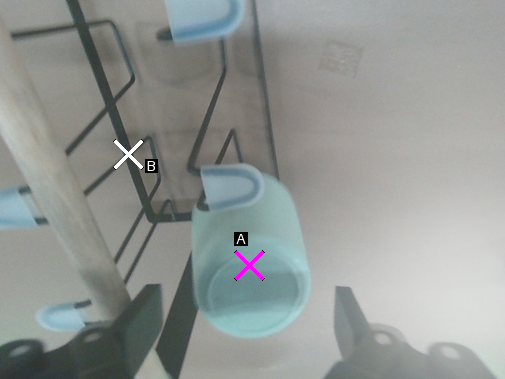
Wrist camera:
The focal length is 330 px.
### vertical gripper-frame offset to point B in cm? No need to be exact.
up 7

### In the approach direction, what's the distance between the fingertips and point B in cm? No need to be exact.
13

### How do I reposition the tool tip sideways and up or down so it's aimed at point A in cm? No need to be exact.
left 0 / up 1

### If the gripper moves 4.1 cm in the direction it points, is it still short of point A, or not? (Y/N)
N

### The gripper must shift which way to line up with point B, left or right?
left

